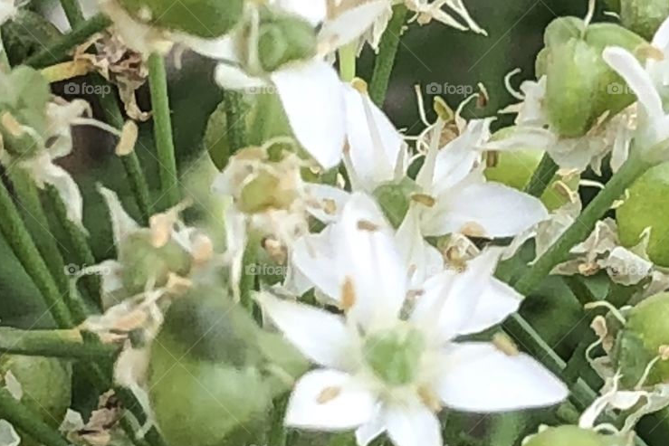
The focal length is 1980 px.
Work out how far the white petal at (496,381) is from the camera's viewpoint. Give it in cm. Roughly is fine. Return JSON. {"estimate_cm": 8}
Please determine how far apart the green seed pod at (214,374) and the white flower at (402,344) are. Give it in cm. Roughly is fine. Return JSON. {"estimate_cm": 1}
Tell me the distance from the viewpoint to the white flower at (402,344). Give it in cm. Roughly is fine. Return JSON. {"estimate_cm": 8}
